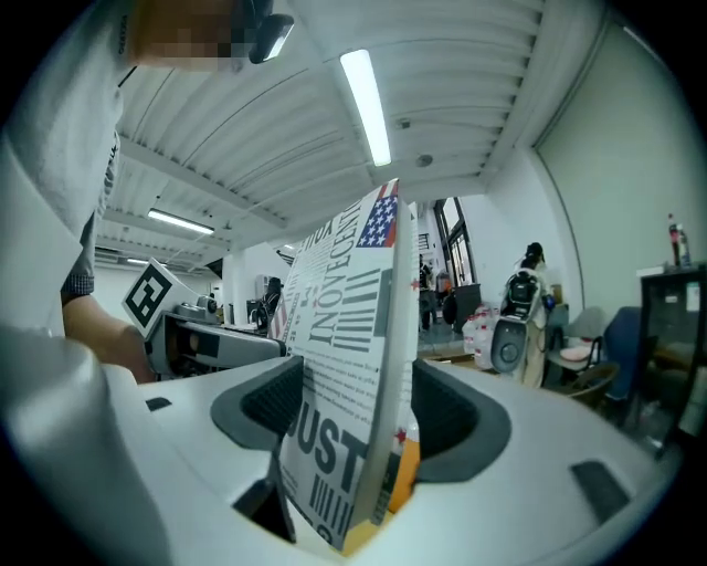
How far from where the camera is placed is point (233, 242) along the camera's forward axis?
3.613m

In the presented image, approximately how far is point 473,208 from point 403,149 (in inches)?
79.44

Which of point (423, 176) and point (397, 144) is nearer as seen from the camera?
point (397, 144)

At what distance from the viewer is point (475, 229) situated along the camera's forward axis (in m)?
2.793

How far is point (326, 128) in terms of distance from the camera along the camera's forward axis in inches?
52.62

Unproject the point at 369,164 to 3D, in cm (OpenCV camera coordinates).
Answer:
(18.6, -131.3, 168.5)

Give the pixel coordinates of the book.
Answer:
[348, 366]

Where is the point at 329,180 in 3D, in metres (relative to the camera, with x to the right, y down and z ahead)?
(-0.342, -1.420, 2.200)

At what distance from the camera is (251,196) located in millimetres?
2186

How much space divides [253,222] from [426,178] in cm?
328.4

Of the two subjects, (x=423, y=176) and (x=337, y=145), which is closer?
(x=337, y=145)

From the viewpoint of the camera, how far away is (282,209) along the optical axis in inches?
107.89

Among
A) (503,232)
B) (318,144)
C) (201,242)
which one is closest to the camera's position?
(318,144)

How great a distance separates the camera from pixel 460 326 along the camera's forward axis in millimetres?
2486

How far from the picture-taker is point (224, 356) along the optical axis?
0.339 feet

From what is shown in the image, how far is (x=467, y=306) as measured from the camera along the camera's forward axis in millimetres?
2449

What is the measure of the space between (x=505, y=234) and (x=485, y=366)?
6.069 feet

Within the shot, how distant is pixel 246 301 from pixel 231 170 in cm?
312.0
